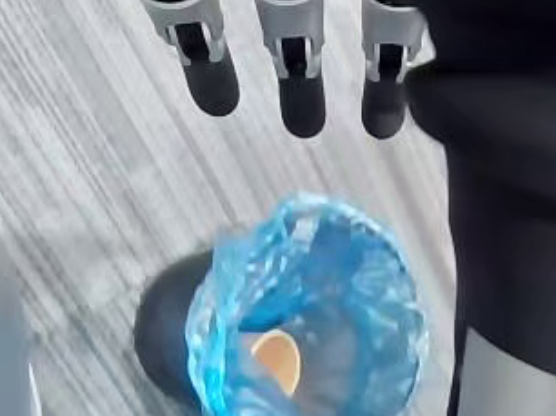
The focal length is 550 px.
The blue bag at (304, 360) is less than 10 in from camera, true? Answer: nope
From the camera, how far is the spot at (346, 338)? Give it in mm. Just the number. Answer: 610
